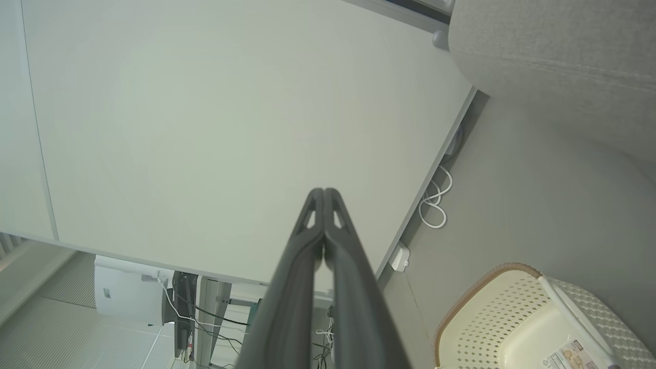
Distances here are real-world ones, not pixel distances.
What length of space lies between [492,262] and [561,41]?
1.792 ft

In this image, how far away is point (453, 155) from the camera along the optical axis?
2.645ft

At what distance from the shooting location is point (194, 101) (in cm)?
65.9

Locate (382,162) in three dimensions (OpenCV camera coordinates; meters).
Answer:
(0.173, -0.060, 0.772)

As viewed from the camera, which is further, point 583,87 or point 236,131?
point 236,131

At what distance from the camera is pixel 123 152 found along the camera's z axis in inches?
27.99

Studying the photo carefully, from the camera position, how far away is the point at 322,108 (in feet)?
2.25

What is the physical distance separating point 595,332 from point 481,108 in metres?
0.62

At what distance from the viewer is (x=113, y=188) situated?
0.76 meters

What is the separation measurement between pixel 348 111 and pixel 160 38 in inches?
19.54

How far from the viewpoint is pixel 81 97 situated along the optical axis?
63.6 cm

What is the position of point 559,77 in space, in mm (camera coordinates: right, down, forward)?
(189, -85, 193)

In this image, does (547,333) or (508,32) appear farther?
(547,333)

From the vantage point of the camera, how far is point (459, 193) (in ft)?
2.44

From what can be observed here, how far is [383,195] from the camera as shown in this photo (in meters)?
0.83

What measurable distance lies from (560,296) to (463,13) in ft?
1.24

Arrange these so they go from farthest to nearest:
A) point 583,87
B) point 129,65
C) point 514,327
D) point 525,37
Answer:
point 129,65, point 514,327, point 525,37, point 583,87

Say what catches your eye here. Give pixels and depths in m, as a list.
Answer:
- basket [517, 328]: 0.470 m
